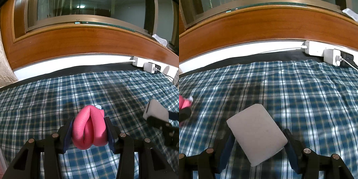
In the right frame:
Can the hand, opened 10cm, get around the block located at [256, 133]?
Yes.
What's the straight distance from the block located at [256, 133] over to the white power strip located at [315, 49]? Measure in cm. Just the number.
28.4
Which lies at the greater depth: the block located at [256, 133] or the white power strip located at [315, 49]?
white power strip
